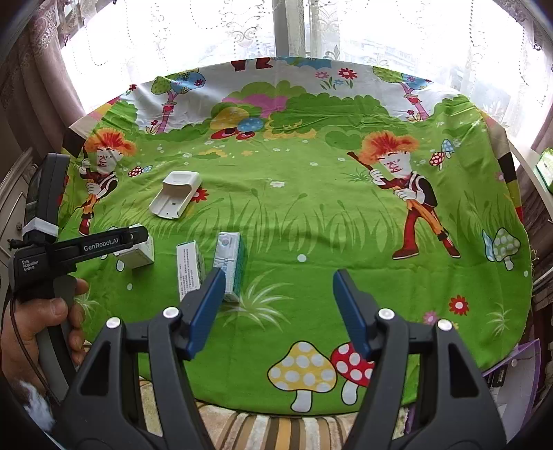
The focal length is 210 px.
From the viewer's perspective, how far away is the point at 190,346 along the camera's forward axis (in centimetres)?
6.2

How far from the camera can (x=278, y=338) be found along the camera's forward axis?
18.5 centimetres

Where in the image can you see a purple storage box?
(511, 384)

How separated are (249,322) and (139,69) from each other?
0.728m

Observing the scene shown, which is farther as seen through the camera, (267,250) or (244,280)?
(267,250)

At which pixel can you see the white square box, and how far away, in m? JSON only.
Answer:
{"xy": [138, 254], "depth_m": 0.217}

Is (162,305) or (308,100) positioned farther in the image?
(308,100)

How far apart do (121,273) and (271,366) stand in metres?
0.232

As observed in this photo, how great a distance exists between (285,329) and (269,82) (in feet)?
1.582

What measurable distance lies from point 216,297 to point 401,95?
535 millimetres

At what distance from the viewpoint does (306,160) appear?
349mm

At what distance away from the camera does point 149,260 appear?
0.771 feet

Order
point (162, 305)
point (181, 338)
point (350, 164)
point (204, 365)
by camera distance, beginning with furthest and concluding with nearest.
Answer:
1. point (350, 164)
2. point (162, 305)
3. point (204, 365)
4. point (181, 338)

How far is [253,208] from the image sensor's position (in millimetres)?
288

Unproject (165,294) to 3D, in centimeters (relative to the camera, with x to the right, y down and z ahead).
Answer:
(-13.8, 9.5, 21.6)

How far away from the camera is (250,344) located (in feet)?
0.597

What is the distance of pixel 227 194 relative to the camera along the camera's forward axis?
1.022 feet

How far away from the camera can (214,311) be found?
0.306 ft

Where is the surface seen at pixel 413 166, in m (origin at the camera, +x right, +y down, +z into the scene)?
(0.237, -0.086, 0.318)
